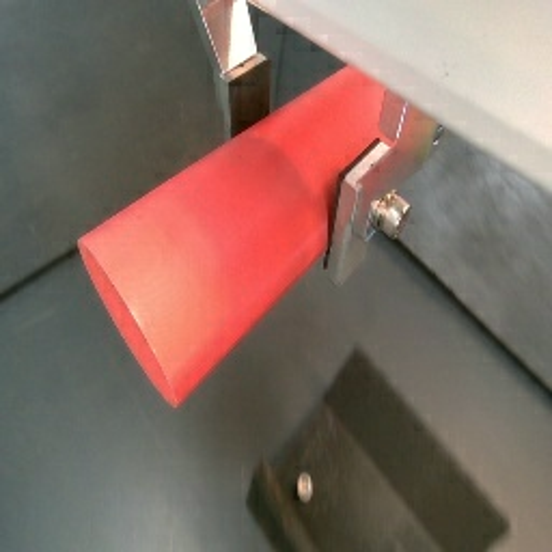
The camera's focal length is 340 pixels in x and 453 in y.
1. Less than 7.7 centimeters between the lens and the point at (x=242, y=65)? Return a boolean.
False
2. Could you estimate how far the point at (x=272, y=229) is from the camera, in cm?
11 centimeters
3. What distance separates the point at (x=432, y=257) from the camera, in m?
0.32 meters
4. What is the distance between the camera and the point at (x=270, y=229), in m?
0.11 meters
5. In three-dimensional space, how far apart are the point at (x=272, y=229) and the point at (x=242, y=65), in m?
0.06 meters
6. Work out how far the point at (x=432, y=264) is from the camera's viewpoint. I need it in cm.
32 centimeters
